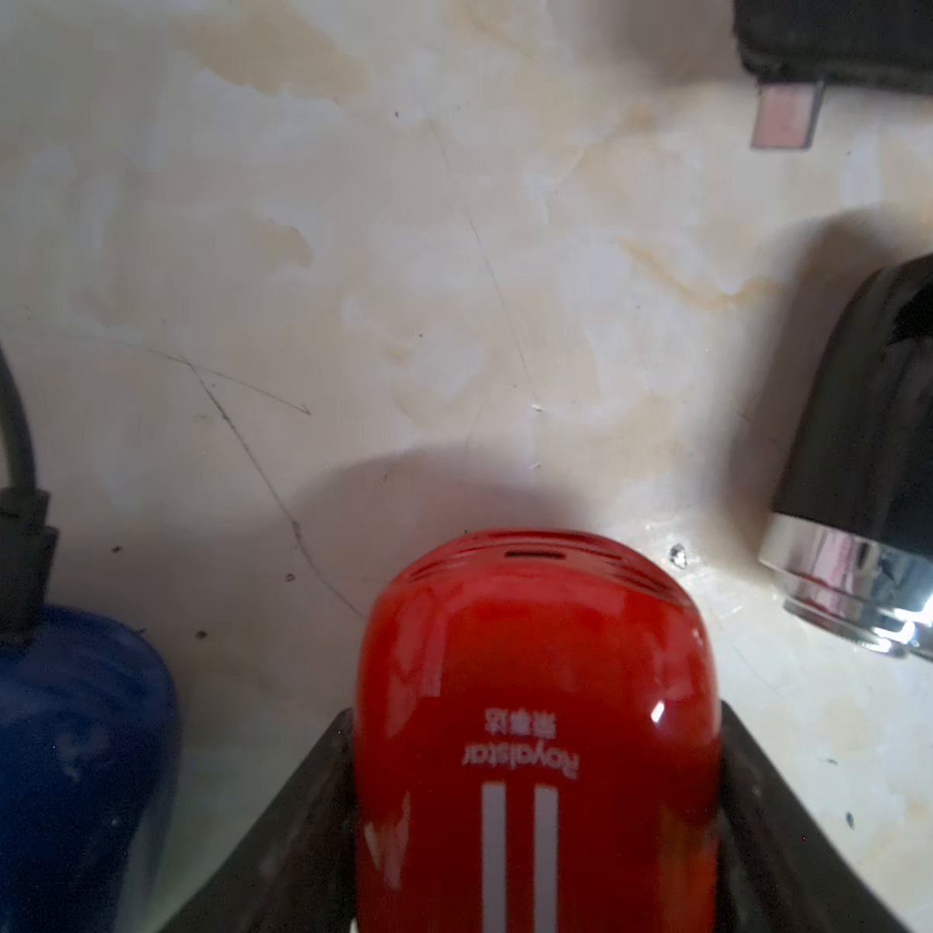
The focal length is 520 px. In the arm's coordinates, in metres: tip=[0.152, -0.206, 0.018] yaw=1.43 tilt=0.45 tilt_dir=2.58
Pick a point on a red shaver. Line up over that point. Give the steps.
Red shaver: pixel (536, 637)
Going straight down, the gripper lands at: (521, 745)
Offset right in the image ≈ -0.003 m
Offset up in the image ≈ 0.029 m
Image right, in the arm's axes = (cos(yaw), sin(yaw)) = (cos(1.43), sin(1.43)) = (0.140, 0.990)
Image up, in the arm's axes = (-sin(yaw), cos(yaw)) = (-0.990, 0.140)
Move = offset right × image right + offset up × image up = -0.003 × (0.140, 0.990) + 0.029 × (-0.990, 0.140) = (-0.029, 0.001) m
Goal = tip + move = (0.152, -0.206) + (-0.029, 0.001) = (0.123, -0.205) m
Length of the move = √((-0.029)² + 0.001²) = 0.029 m
Lined up before moving (within 0.02 m)? 0.029 ≥ 0.02, so no
